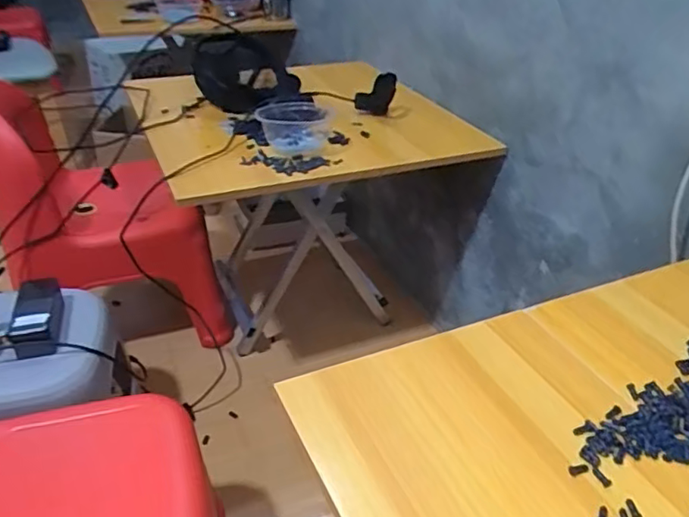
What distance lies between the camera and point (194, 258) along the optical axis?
1259 mm

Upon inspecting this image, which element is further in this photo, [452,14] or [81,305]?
[452,14]

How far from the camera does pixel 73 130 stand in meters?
1.886

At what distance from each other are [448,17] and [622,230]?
0.655 meters

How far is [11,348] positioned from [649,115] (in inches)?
37.71

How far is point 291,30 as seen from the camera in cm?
198.3

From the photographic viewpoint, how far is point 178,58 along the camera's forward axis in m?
2.161

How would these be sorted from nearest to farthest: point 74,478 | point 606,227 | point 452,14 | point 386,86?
1. point 74,478
2. point 606,227
3. point 386,86
4. point 452,14

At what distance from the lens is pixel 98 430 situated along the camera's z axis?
75.3cm

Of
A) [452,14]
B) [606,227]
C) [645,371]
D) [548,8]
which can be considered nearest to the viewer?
[645,371]

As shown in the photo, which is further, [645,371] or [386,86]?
[386,86]

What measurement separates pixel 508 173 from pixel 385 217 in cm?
60.4

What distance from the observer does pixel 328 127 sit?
1115 millimetres

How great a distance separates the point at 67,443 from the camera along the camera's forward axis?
0.750 m

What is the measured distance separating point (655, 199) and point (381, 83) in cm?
55.1

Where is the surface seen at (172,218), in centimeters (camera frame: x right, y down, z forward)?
(-34.7, -8.0, 117.9)

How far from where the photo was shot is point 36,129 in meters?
1.201

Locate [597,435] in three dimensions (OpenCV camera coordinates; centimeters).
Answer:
(22.1, 15.5, 51.0)

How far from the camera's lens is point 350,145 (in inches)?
42.05

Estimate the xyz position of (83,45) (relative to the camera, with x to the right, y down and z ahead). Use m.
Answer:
(-1.143, -0.936, 2.562)

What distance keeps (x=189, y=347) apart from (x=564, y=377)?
93.6 centimetres

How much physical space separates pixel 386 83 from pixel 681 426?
0.816 meters

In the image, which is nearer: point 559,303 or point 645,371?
point 645,371
